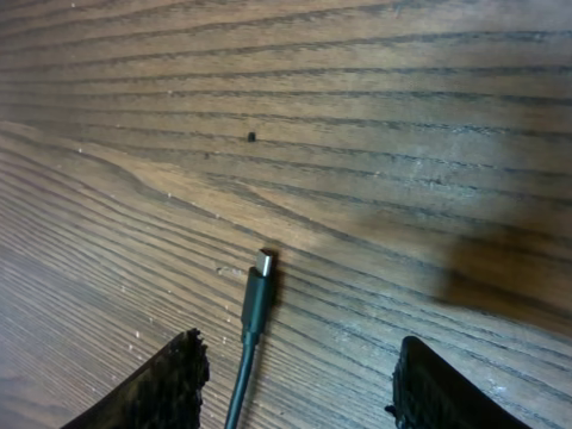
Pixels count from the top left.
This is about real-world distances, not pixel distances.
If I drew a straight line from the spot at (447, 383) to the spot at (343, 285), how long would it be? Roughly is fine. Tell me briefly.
Close to 6 cm.
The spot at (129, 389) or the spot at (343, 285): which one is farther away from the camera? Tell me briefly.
Farther: the spot at (343, 285)
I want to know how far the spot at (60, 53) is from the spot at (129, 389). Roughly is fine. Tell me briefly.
I'd say 16 cm.
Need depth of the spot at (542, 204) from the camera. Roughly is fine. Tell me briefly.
It's 9 cm away.
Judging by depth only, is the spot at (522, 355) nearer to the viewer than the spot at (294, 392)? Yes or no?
Yes
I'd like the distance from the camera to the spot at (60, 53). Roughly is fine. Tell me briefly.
Its depth is about 17 cm.
